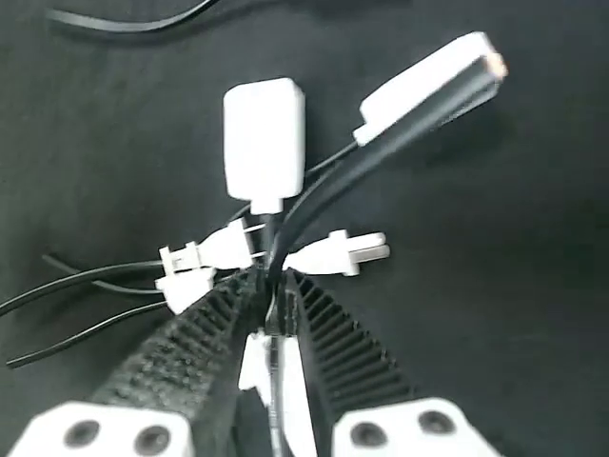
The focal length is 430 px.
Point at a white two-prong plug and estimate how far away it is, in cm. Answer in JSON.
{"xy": [339, 255], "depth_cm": 18.8}
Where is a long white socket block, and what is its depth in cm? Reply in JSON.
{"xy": [428, 81], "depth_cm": 17.2}
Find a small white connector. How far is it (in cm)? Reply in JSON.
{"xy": [195, 267], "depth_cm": 20.5}
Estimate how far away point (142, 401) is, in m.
0.081
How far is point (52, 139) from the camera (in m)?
0.229
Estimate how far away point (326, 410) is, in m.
0.082
